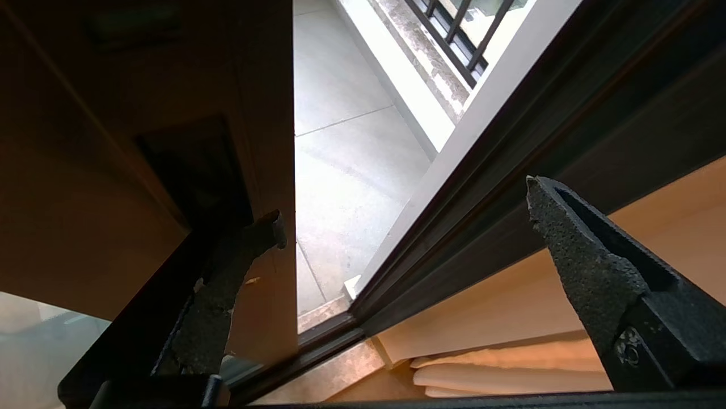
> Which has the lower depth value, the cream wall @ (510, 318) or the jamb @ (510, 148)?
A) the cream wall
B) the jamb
B
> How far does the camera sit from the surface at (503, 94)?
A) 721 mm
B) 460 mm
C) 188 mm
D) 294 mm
D
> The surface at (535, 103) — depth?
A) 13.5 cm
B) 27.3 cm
B
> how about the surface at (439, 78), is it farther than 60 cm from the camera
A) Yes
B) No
A
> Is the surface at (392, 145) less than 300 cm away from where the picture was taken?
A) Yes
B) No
A
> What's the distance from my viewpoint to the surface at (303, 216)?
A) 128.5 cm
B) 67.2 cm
A
